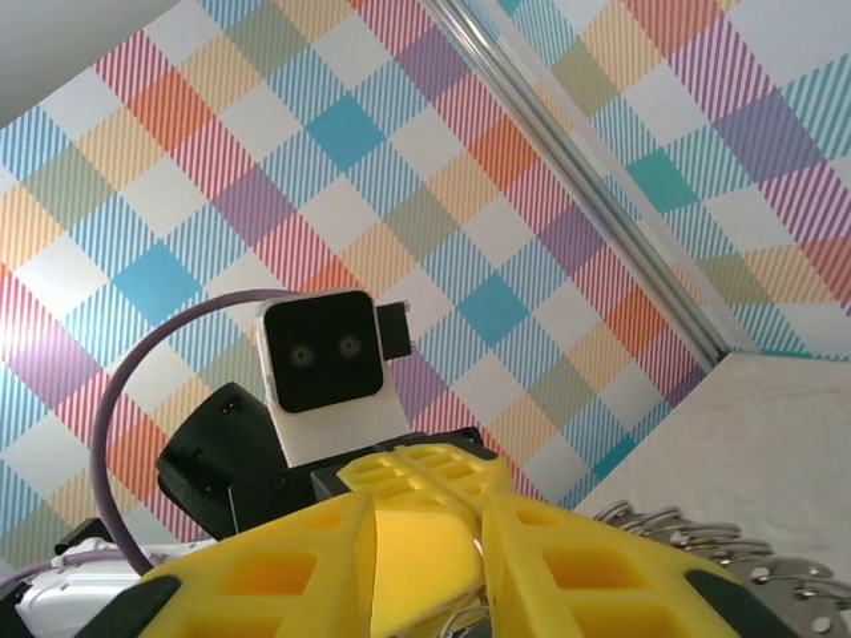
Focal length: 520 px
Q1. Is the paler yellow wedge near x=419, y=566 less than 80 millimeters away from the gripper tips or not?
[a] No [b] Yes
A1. b

